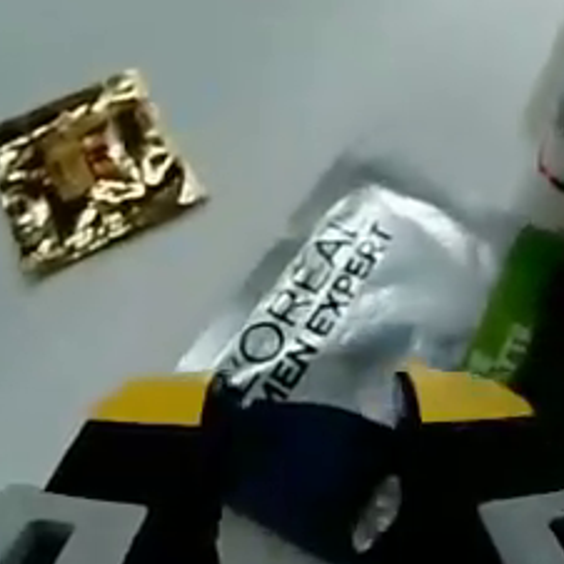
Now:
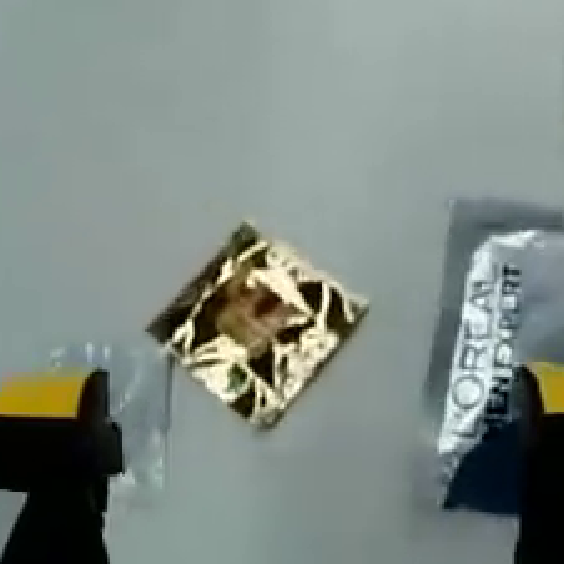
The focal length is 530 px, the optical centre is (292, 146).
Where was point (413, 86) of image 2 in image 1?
[371, 21]
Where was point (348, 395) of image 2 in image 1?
[140, 274]
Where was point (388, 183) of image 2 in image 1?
[294, 93]
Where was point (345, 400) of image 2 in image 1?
[135, 278]
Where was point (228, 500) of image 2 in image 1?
out of view
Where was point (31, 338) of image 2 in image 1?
out of view
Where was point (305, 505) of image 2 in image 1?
[31, 377]
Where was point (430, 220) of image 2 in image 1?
[318, 145]
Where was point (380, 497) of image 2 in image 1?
hidden
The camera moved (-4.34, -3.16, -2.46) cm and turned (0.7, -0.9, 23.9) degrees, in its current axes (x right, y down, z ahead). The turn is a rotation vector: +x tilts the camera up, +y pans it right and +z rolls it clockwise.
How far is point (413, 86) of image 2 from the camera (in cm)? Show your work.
Match in image 1: (371, 21)
Lens distortion: small
Corrected for the turn = (371, 21) rotated by (-0.7, 0.9, -23.9) degrees = (323, 5)
Shift in x = 323 - 413 = -90 px
Pixels from centre = 323 - 292 = 31 px
Depth = (focal length * move right - pixels from centre * move ahead) / shift = (530 * (-4.34) - 31 * (-2.46)) / (-90) = (-2300.2 - (-76.26)) / (-90) = -2223.94 / (-90) = 24.7 cm
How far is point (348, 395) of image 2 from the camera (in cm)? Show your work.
Match in image 1: (140, 274)
Lens distortion: too large to triangulate
Depth ~ 17.1 cm
